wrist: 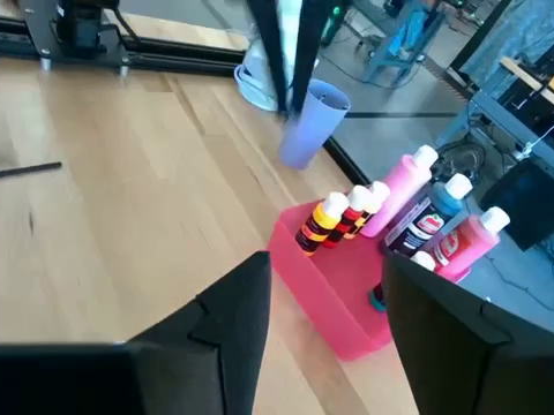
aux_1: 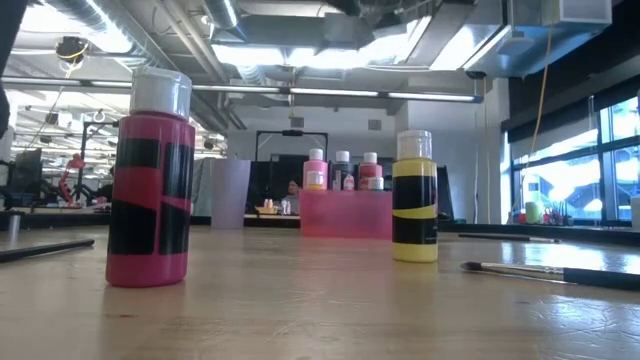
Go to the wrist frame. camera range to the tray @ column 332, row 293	392 millimeters
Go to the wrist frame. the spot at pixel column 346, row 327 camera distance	391 millimeters
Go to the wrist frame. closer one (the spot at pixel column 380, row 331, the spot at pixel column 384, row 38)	The spot at pixel column 380, row 331
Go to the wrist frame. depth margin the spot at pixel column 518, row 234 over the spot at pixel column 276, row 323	2146 millimeters
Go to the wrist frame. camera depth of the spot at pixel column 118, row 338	343 millimeters
